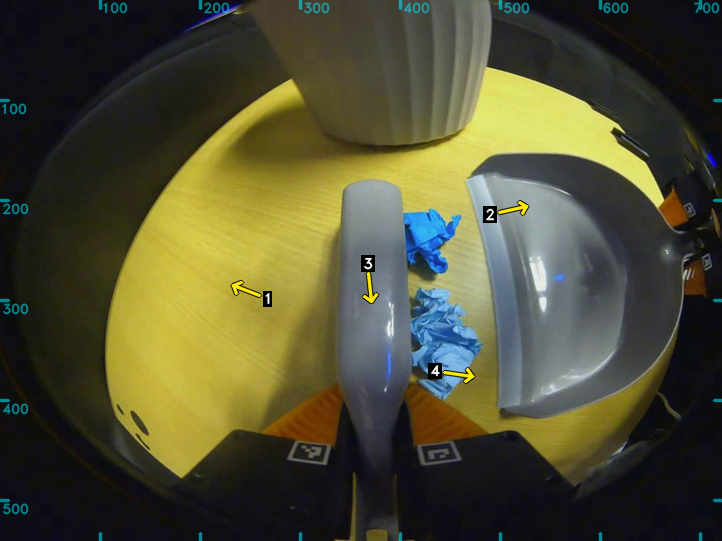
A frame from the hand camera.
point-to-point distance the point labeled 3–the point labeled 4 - 10.8 centimetres
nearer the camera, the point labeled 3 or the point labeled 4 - the point labeled 3
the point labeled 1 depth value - 19.2 centimetres
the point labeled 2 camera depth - 17.5 centimetres
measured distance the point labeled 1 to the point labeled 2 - 27.5 centimetres
